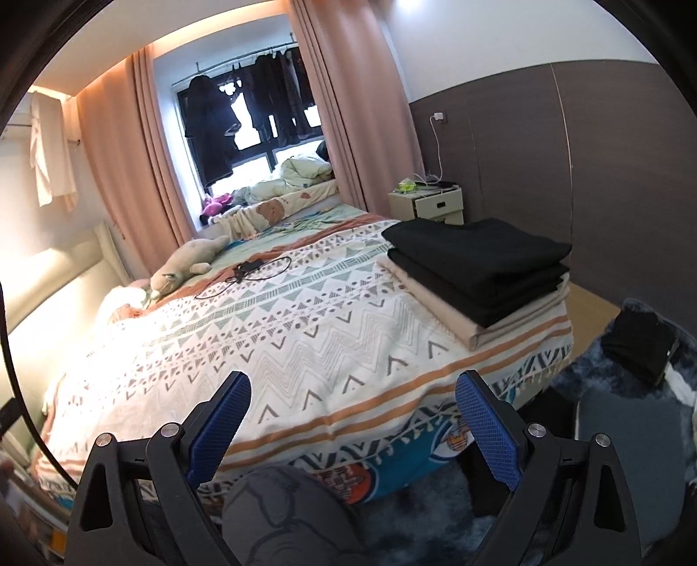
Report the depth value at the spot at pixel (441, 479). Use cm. 57.4 cm
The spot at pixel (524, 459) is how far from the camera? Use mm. 58 mm
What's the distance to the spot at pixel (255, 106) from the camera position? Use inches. 73.5 in
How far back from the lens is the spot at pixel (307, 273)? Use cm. 94.4 cm
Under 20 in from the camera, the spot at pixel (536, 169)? no
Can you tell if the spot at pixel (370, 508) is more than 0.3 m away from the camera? yes
